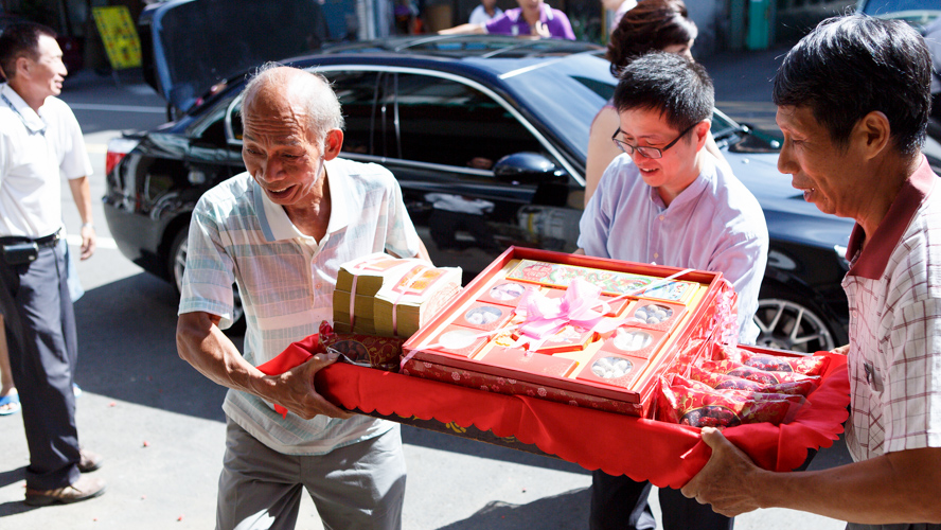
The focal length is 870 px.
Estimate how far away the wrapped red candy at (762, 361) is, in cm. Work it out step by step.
Endpoints: (712, 353), (824, 367)
Physical span: about 27.1 cm
Span in pixels = sqrt((824 - 712)^2 + (367 - 353)^2) = 113 px
Depth = focal length * physical span / span in pixels = 870 * 27.1 / 113 = 208.6 cm
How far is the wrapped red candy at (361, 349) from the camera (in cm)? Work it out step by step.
Endpoints: (318, 337), (400, 356)
Physical span: about 20.1 cm
Span in pixels = sqrt((400 - 318)^2 + (356 - 337)^2) = 84 px
Depth = focal length * physical span / span in pixels = 870 * 20.1 / 84 = 208.2 cm
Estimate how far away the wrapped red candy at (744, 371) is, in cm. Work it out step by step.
Endpoints: (690, 370), (814, 377)
Physical span: about 28.5 cm
Span in pixels = sqrt((814 - 690)^2 + (377 - 370)^2) = 124 px
Depth = focal length * physical span / span in pixels = 870 * 28.5 / 124 = 200.0 cm
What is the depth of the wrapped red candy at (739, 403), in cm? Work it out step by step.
Endpoints: (658, 396), (793, 418)
Physical span: about 28.5 cm
Span in pixels = sqrt((793 - 658)^2 + (418 - 396)^2) = 137 px
Depth = focal length * physical span / span in pixels = 870 * 28.5 / 137 = 181.0 cm
